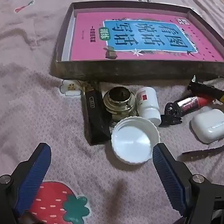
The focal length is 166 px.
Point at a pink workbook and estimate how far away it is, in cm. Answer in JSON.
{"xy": [143, 38], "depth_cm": 27.8}
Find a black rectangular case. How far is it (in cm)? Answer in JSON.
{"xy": [95, 116], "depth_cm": 17.8}
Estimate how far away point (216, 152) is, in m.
0.161
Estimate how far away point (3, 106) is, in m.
0.194
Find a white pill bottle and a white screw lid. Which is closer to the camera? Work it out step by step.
White pill bottle: pixel (148, 105), depth ≈ 18.8 cm
White screw lid: pixel (135, 141), depth ≈ 16.7 cm
Compare the depths: 16.7 < 18.8
Answer: white screw lid
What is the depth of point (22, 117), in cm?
18.2
